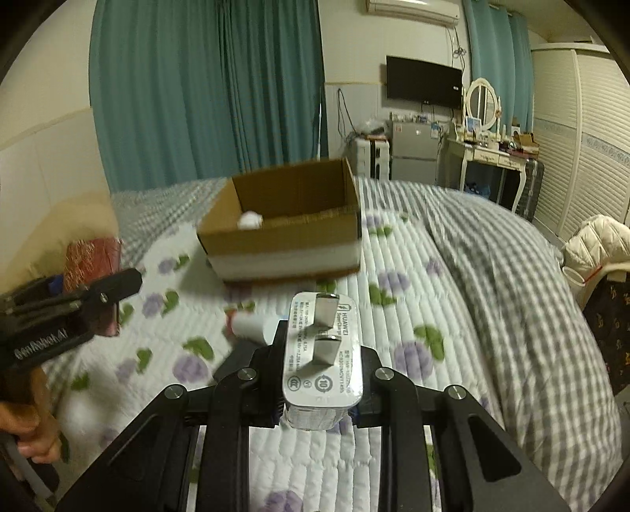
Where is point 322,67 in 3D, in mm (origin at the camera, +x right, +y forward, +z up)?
(70, 1669, 1776)

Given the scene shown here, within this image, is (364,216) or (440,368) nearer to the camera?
(440,368)

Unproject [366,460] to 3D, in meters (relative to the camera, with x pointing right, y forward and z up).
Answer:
(0.047, 0.162, -0.177)

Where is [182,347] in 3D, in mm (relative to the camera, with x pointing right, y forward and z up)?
(-175, 274, -110)

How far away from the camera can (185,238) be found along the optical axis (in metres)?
0.459

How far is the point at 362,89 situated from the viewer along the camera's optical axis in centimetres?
173.3

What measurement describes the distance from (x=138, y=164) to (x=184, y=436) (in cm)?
146.6

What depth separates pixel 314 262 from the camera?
32.7 centimetres

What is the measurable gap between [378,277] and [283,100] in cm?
223.3

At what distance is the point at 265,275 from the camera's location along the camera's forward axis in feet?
1.118

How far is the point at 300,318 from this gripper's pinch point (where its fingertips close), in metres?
0.046

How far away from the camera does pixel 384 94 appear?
1.723 metres

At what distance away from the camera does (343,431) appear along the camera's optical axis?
0.191m

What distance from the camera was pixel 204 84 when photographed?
1409mm

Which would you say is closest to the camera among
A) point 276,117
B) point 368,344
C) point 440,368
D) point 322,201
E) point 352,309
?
point 352,309

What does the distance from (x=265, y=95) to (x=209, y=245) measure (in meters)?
2.268

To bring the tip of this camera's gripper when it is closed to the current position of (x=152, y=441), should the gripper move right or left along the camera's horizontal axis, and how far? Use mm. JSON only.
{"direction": "left", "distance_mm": 47}

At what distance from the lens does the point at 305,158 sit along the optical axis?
2.237 meters

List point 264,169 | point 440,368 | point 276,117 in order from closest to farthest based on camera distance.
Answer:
1. point 440,368
2. point 264,169
3. point 276,117

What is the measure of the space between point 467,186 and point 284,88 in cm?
188.8

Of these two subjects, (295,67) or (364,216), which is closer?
(364,216)

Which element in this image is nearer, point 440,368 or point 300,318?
point 300,318

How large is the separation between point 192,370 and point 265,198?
0.333 m

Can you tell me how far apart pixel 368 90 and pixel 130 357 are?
2.359 m

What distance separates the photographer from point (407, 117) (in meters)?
1.646

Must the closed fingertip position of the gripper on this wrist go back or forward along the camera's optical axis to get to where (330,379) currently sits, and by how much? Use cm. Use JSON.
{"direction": "back", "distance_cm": 5.9}

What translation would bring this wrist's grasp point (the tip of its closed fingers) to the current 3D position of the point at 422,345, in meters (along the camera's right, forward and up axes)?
(0.117, 0.109, -0.053)
